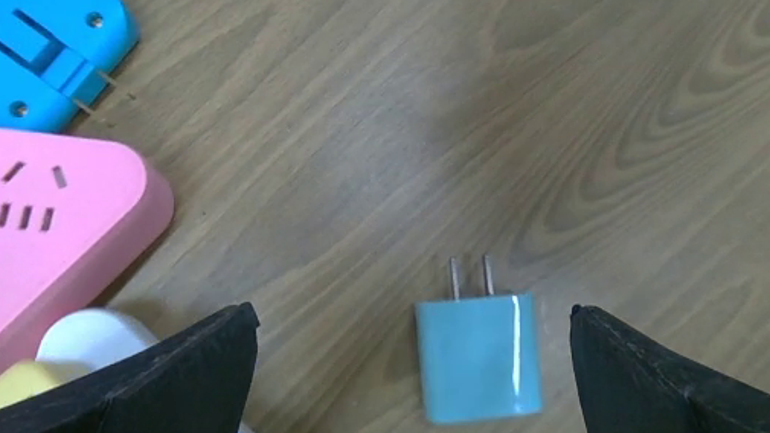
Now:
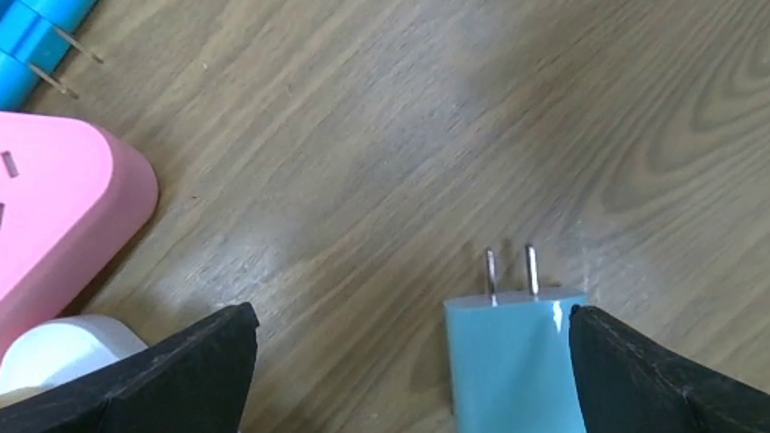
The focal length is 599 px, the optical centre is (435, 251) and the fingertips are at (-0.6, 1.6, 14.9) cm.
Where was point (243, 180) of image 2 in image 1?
[246, 200]
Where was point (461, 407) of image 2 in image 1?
[428, 389]
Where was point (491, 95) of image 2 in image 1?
[454, 135]
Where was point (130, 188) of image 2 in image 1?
[156, 200]
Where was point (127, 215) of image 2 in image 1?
[150, 224]
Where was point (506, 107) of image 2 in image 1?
[467, 144]
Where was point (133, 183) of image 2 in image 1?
[158, 197]
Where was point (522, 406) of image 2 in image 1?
[480, 386]
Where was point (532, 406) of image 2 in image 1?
[489, 385]
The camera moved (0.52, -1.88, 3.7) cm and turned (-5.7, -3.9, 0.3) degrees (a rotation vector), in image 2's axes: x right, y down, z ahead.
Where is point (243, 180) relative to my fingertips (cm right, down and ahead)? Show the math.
In image 1: (246, 200)
Lens distortion: small
With the camera's turn undone = (246, 200) rotated by (5.7, 3.9, -0.3) degrees = (287, 142)
Parallax in x = 287 - 243 = 44 px
Pixels from centre = 287 - 435 = -148 px
Depth = (focal length * move right - pixels from centre * move ahead) / parallax = (599 * 0.52 - (-148) * 3.7) / 44 = (311.48 - (-547.6)) / 44 = 859.08 / 44 = 19.5 cm
Right of the camera = (x - centre x) * depth / focal length = (243 - 435) * 19.5 / 599 = -6.3 cm
Down from the camera = (y - centre y) * depth / focal length = (180 - 251) * 19.5 / 599 = -2.3 cm
From the fingertips = (right, down, depth) - fingertips = (-6.3, -2.3, 19.5) - (-0.6, 1.6, 14.9) = (-5.7, -3.9, 4.6) cm
Between the fingers? no
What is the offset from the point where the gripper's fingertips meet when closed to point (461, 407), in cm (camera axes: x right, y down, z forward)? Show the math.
In image 1: (428, 389)
Lens distortion: small
With the camera's turn undone = (428, 389) rotated by (5.7, 3.9, -0.3) degrees = (469, 328)
Parallax in y = 328 - 407 = -79 px
Pixels from centre = 328 - 251 = 77 px
Depth = (focal length * move down - pixels from centre * move ahead) / parallax = (599 * (-1.88) - 77 * 3.7) / (-79) = (-1126.12 - 284.9) / (-79) = -1411.02 / (-79) = 17.9 cm
Right of the camera = (x - centre x) * depth / focal length = (461 - 435) * 17.9 / 599 = 0.8 cm
Down from the camera = (y - centre y) * depth / focal length = (407 - 251) * 17.9 / 599 = 4.7 cm
From the fingertips = (right, down, depth) - fingertips = (0.8, 4.7, 17.9) - (-0.6, 1.6, 14.9) = (1.4, 3.1, 3.0) cm
Between the fingers? no
